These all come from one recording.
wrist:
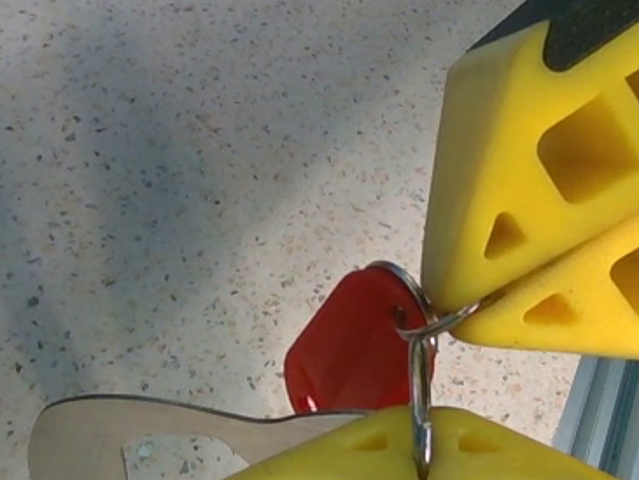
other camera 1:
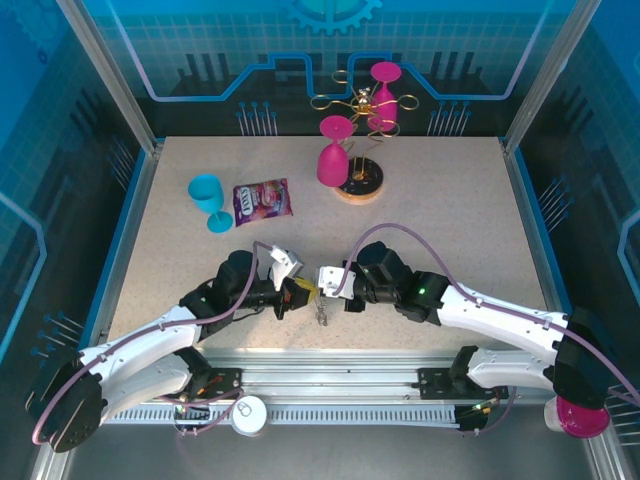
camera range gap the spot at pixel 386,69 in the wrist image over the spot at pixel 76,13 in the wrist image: 47 mm.
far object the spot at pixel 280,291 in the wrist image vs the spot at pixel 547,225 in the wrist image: The spot at pixel 280,291 in the wrist image.
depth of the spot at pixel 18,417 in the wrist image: 223 mm.
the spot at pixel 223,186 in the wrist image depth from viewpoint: 290 mm.
